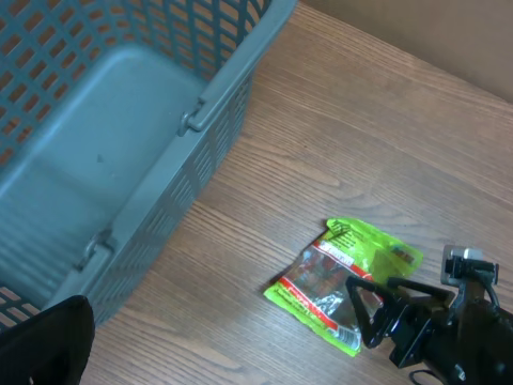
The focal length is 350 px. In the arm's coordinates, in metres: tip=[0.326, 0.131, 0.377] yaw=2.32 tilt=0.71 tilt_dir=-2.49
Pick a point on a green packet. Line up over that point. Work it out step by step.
Green packet: at (353, 250)
Spot straight below the gripper: (246, 289)
Gap right in the picture ≈ 0.136 m
Gap up in the picture ≈ 0.049 m
Picture right, in the arm's axes = (cos(yaw), sin(yaw)) = (cos(2.32), sin(2.32)) = (-0.681, 0.732)
Picture up, in the arm's axes = (-sin(yaw), cos(yaw)) = (-0.732, -0.681)
Move = gap right * picture right + gap up * picture up = 0.136 * (-0.681, 0.732) + 0.049 * (-0.732, -0.681) = (-0.128, 0.066) m
Target = tip + move = (0.326, 0.131) + (-0.128, 0.066) = (0.198, 0.197) m
Distance to move = sqrt((-0.128)^2 + 0.066^2) = 0.144 m
Lined up to begin with (within 0.02 m)? 0.144 >= 0.02, so no
